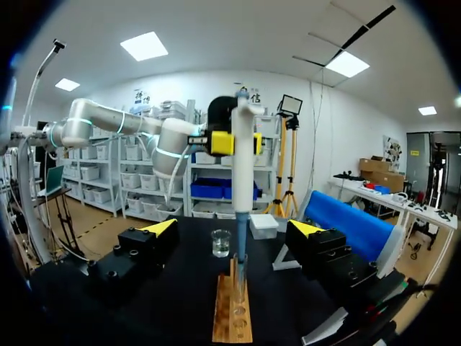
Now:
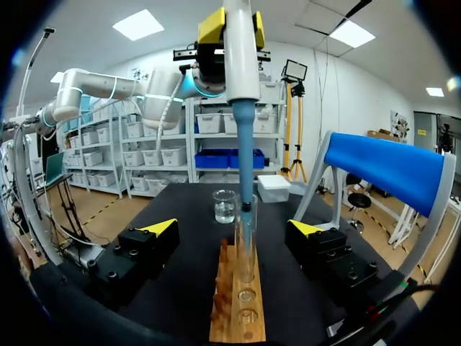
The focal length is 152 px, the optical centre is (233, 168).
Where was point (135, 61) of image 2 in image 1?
[137, 81]
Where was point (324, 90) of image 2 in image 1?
[318, 121]
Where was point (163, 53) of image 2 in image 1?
[166, 77]
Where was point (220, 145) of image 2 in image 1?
[215, 175]
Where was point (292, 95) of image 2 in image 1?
[287, 128]
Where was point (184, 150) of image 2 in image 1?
[181, 177]
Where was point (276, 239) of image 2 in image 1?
[263, 271]
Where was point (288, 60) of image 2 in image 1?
[284, 95]
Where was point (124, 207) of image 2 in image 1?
[118, 225]
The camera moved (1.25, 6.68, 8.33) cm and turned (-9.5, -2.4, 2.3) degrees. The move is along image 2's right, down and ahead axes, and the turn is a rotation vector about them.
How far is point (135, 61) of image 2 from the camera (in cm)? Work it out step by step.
Match in image 1: (137, 81)
Lens distortion: too large to triangulate
Depth by eye: about 194.0 cm
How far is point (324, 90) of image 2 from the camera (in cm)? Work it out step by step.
Match in image 1: (318, 121)
Lens distortion: too large to triangulate
Depth by eye: about 207.3 cm
